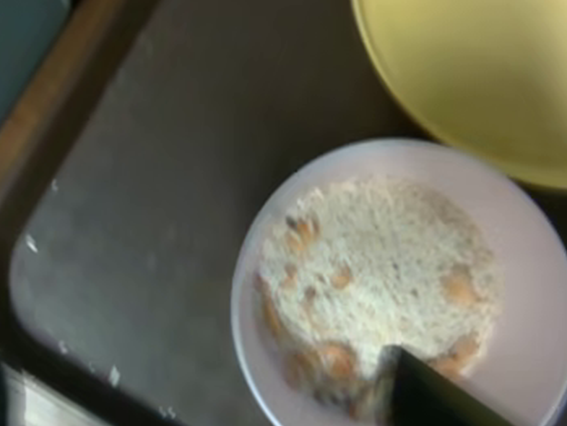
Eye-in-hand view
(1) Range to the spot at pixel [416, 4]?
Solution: Estimated at 0.254 meters.
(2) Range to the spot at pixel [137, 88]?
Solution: Estimated at 0.232 meters.
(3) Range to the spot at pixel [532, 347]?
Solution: Estimated at 0.218 meters.
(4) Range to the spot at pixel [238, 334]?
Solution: Estimated at 0.197 meters.
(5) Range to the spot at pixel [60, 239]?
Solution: Estimated at 0.221 meters.
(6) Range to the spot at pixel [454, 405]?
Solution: Estimated at 0.077 meters.
